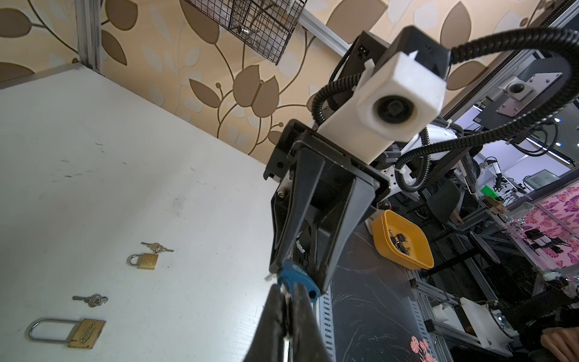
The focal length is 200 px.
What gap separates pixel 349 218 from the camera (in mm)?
135

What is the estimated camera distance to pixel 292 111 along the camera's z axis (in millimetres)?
696

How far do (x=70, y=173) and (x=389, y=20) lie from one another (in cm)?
78.9

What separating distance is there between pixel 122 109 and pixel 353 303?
2.605 feet

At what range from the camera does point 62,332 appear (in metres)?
0.268

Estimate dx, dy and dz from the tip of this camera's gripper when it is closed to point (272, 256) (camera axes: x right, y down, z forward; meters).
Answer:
(-0.010, -0.005, 0.037)

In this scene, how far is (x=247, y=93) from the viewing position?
26.30 inches

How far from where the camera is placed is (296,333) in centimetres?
6.6

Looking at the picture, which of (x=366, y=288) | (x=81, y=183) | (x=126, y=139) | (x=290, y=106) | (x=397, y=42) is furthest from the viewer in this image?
(x=290, y=106)

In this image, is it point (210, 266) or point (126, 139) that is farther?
point (126, 139)

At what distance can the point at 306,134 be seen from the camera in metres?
0.159

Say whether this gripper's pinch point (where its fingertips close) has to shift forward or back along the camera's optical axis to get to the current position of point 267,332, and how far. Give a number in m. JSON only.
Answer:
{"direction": "back", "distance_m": 0.028}

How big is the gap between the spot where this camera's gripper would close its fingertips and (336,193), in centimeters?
9.2

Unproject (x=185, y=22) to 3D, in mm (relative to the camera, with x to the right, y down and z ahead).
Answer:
(-286, -411, 558)

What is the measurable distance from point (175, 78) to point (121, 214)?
0.450 metres

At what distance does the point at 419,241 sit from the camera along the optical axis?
2.691 feet

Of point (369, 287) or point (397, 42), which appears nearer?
point (397, 42)

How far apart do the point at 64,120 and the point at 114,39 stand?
0.304 meters

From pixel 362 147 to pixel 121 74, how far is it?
83.0cm

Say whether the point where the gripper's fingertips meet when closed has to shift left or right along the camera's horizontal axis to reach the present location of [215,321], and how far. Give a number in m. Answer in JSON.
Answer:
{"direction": "left", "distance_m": 0.132}

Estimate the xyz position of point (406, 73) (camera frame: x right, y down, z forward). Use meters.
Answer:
(0.056, -0.048, 0.095)

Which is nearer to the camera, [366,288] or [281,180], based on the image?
[281,180]

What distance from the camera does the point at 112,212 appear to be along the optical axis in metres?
0.385

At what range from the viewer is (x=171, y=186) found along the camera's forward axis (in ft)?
1.575

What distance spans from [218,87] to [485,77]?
79.0cm

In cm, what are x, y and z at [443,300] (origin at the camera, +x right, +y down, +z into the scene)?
(57.7, 41.4, 75.1)

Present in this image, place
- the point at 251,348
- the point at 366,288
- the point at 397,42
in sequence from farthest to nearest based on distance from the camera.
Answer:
1. the point at 366,288
2. the point at 397,42
3. the point at 251,348
